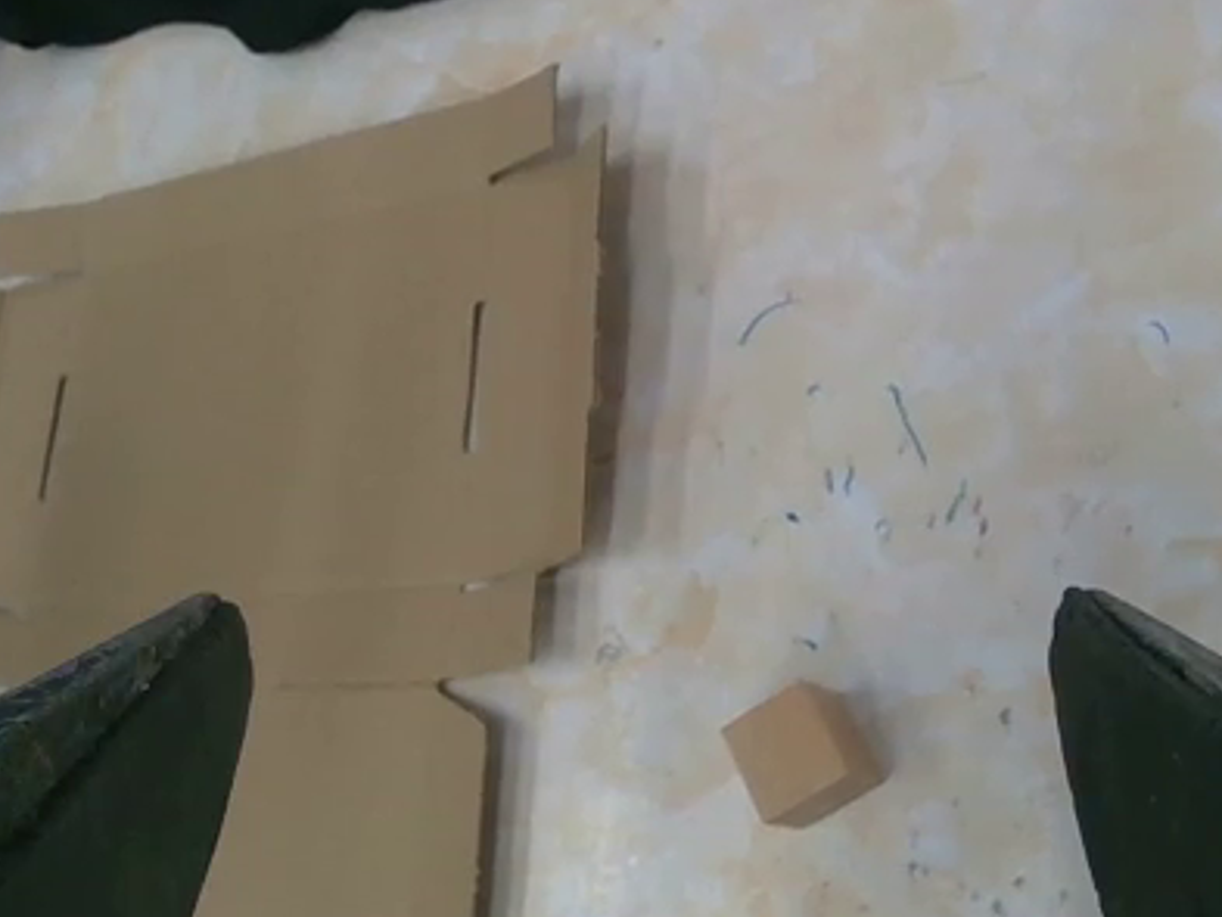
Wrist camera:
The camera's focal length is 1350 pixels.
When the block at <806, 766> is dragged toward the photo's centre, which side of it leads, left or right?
Left.

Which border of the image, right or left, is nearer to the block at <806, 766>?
Right.

